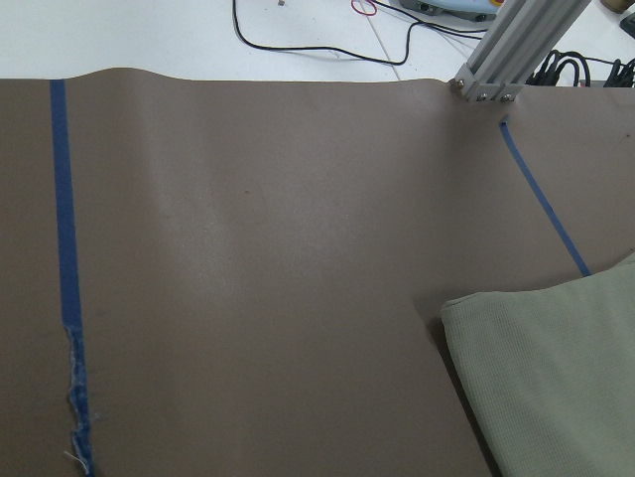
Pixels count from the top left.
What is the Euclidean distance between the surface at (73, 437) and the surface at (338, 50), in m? 0.56 m
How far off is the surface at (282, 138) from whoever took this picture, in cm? 38 cm
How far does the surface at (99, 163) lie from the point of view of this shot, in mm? 321 mm
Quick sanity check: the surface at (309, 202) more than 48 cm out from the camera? no
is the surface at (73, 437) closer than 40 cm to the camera yes
